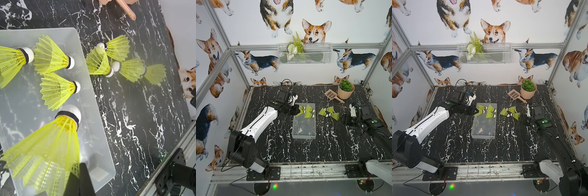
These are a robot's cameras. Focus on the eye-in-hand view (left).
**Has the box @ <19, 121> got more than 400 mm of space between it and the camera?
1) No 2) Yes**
1)

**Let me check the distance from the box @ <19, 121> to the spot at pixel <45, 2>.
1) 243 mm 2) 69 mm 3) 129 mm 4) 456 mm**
1)

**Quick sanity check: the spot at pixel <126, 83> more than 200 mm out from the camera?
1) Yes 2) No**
1)

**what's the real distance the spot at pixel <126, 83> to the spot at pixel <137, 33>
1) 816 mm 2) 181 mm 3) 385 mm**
2)

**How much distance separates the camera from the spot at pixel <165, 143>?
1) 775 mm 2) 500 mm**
2)

